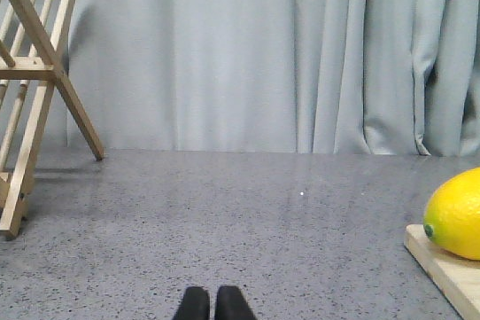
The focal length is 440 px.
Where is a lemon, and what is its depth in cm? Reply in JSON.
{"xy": [459, 219], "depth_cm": 30.6}
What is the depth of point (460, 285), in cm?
29.1
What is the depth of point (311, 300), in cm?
30.4
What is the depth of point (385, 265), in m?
0.352
